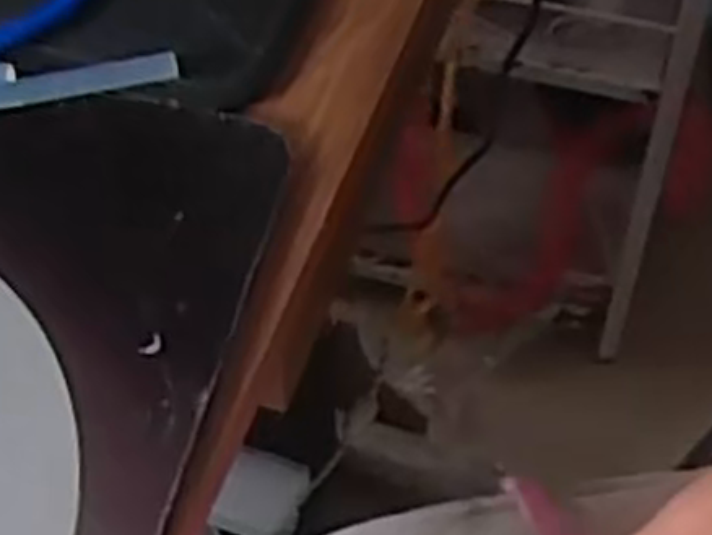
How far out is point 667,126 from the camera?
33.42 inches

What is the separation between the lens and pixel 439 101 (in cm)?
89.5

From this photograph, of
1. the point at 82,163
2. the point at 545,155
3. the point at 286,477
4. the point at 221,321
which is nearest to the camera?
the point at 221,321

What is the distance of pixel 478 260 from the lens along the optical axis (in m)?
1.059

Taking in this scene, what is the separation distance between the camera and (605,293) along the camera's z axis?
1.070m

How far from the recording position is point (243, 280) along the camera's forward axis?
0.312 meters

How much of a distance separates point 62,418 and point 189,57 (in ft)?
0.370

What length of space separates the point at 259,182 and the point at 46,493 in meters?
0.096

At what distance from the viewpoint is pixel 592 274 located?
41.56 inches

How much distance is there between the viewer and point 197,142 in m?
0.339

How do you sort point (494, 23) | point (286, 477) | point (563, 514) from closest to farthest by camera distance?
1. point (563, 514)
2. point (286, 477)
3. point (494, 23)

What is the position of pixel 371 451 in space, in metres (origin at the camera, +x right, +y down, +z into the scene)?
(0.012, 0.133, 0.935)

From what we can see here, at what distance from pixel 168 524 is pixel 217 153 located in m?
0.104

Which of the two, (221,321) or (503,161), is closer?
(221,321)

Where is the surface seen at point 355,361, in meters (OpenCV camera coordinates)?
(0.000, 0.067, 0.905)

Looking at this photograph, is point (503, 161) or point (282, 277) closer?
point (282, 277)

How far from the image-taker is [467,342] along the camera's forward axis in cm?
108.7

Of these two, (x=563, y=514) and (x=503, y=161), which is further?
(x=503, y=161)

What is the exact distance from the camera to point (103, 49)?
35.0cm

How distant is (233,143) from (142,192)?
0.028m

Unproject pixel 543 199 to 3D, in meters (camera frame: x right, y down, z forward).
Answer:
(0.149, -0.054, 0.993)

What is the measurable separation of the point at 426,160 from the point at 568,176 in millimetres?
111

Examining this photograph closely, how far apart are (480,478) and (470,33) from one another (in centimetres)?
33.5
